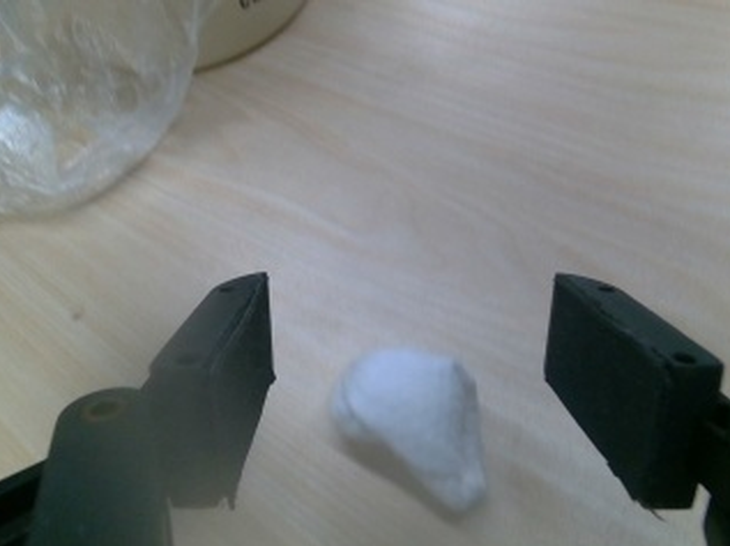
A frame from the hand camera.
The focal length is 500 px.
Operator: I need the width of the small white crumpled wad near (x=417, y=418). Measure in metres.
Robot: 0.043 m
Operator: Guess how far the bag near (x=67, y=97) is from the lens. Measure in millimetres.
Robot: 240 mm
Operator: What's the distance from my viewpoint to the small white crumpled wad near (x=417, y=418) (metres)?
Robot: 0.126 m
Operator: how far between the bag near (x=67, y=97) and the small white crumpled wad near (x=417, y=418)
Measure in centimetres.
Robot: 22.9 cm
